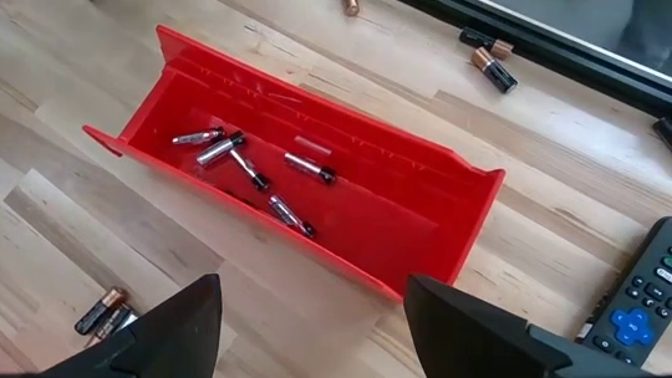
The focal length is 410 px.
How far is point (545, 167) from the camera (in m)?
0.35
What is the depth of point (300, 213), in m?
0.36
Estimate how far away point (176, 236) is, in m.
0.37
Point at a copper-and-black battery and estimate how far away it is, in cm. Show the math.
Position in the image: (495, 72)
Opposite edges: (474, 51), (511, 88)
Apparent size = sqrt((511 - 474)**2 + (88 - 51)**2) = 52 px
Physical size ~ 4.9 cm
Distance from the camera = focal length * physical size / apparent size = 410 * 4.9 / 52 = 38.6 cm
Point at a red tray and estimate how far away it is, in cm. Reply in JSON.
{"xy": [396, 216], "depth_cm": 34.8}
